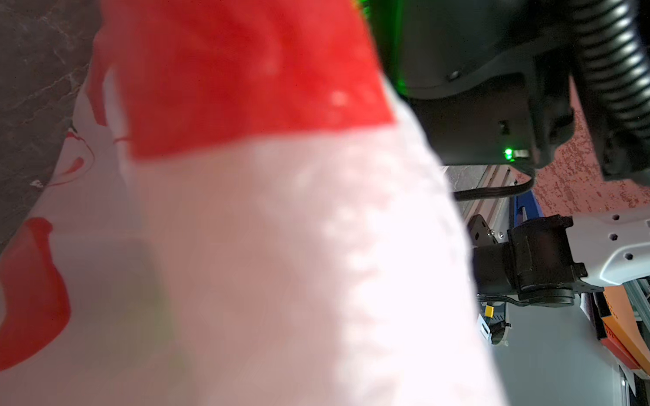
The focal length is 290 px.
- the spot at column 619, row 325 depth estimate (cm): 60
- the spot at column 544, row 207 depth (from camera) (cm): 59
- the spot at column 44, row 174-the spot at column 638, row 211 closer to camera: spot at column 44, row 174
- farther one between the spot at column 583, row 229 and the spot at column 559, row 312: spot at column 559, row 312
